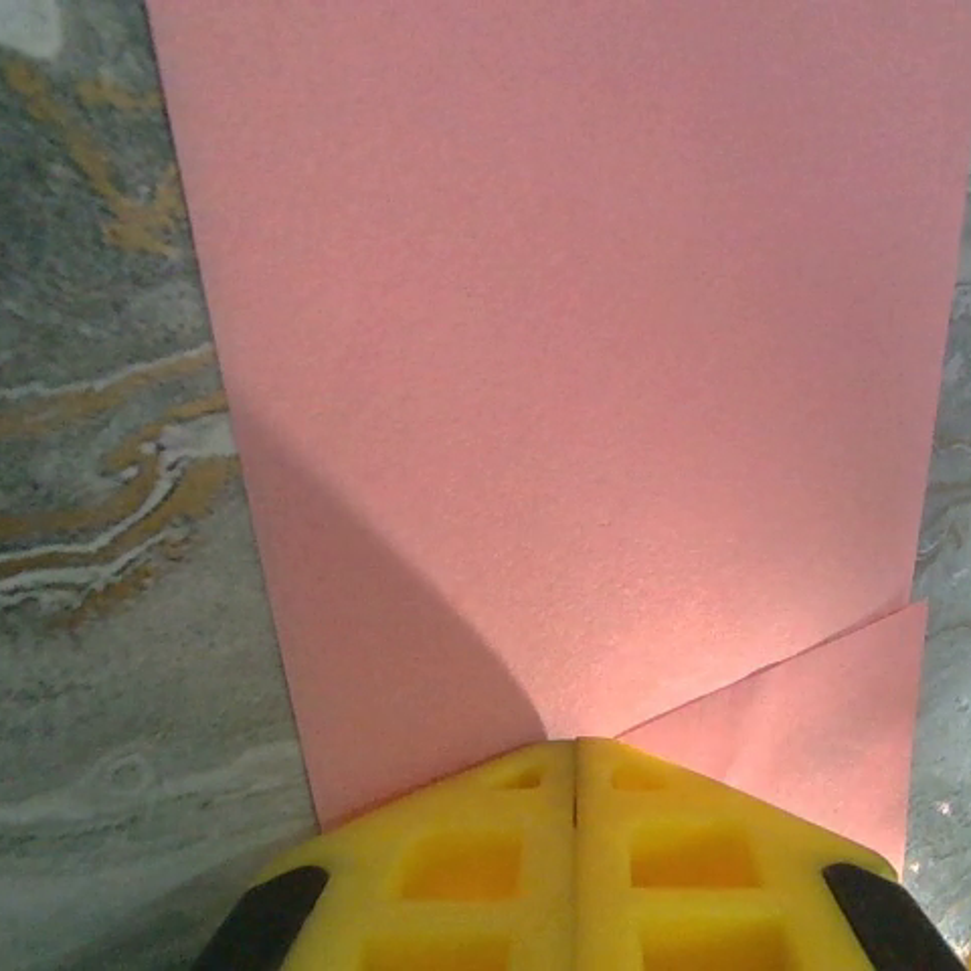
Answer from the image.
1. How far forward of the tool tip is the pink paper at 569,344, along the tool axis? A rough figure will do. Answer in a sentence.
The remaining forward travel before the fingers are even with the pink paper at 569,344 is 0.01 metres.
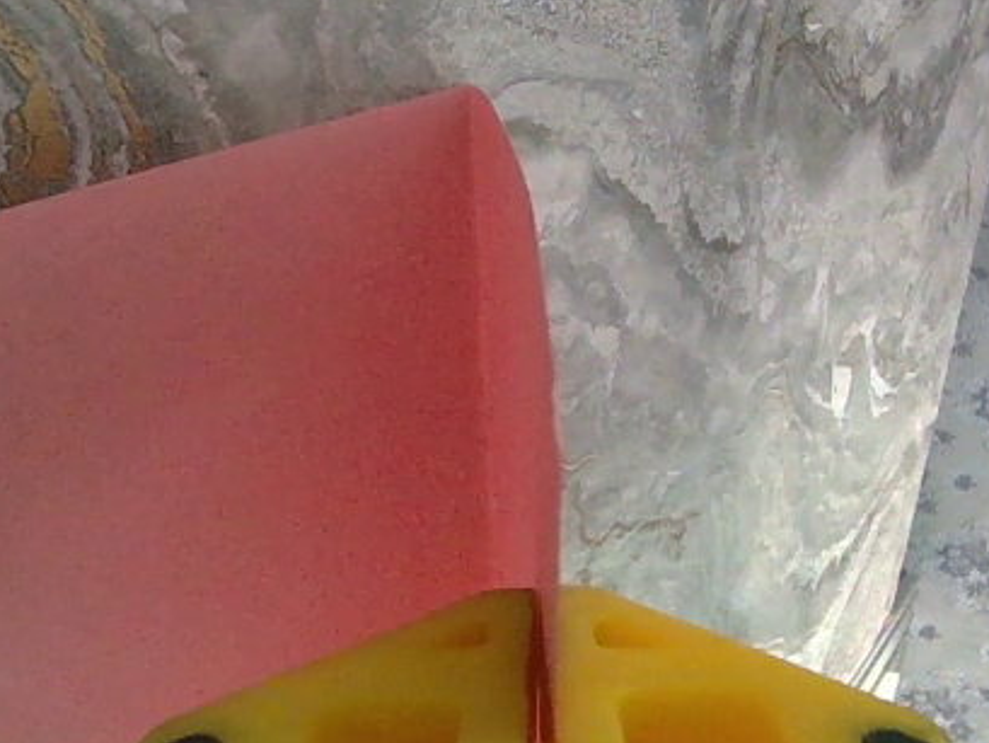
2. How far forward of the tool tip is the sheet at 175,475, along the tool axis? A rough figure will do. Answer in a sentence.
The remaining forward travel before the fingers are even with the sheet at 175,475 is 0.02 metres.
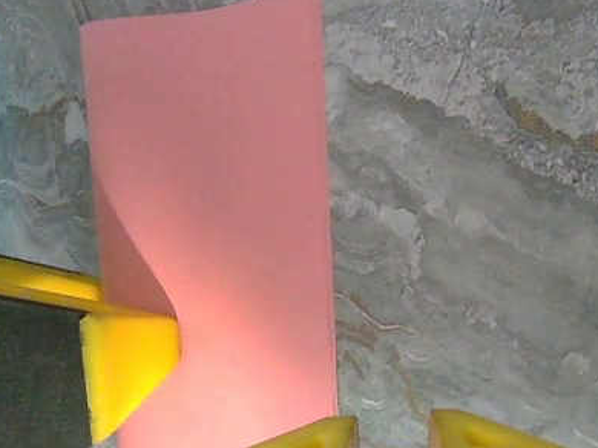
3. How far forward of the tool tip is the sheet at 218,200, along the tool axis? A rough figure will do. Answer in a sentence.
The remaining forward travel before the fingers are even with the sheet at 218,200 is 0.10 metres.
